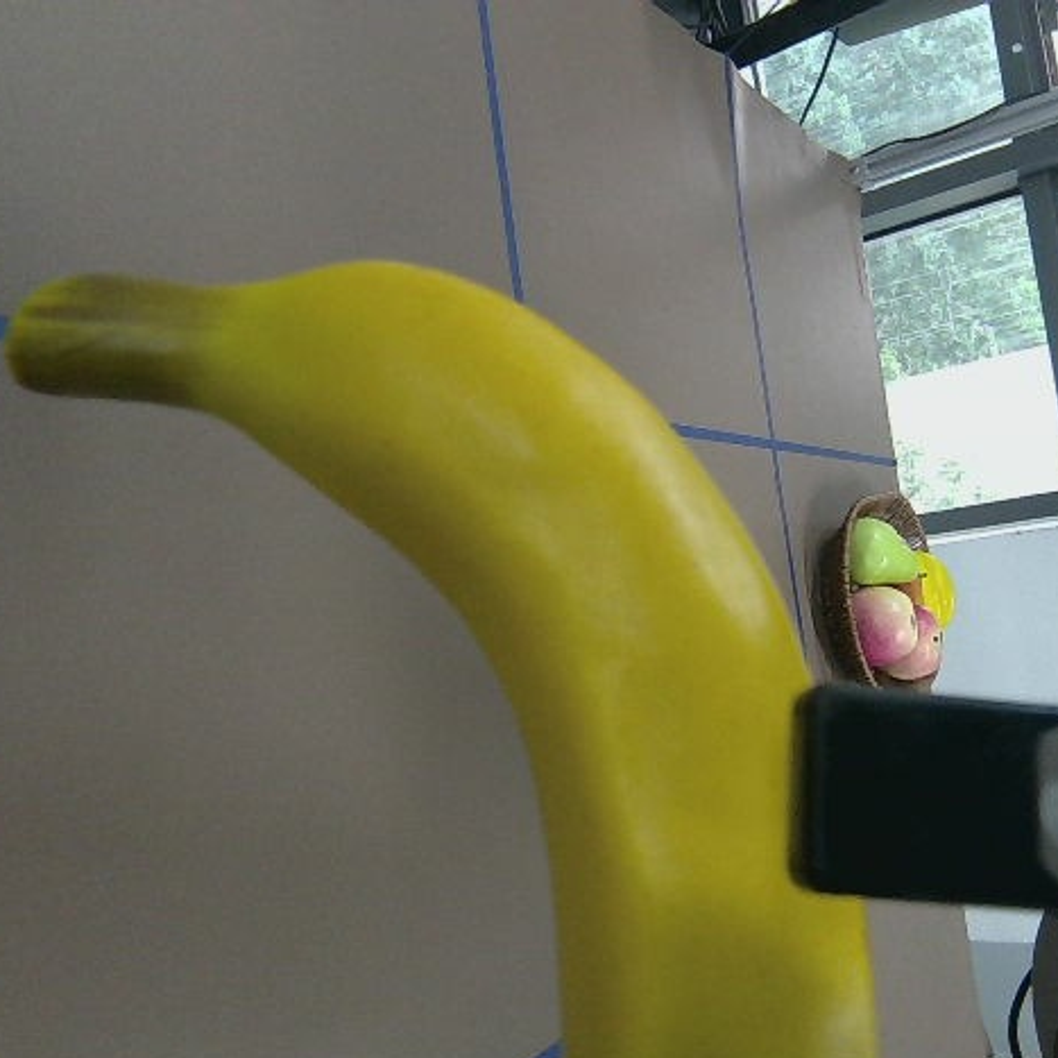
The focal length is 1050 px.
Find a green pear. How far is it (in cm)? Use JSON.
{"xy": [880, 556], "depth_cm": 107.5}
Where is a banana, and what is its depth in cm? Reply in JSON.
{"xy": [436, 406], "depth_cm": 14.3}
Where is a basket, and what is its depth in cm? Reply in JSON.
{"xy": [834, 565], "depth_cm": 108.9}
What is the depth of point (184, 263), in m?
0.483
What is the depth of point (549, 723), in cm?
14.1
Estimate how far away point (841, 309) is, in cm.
127.9
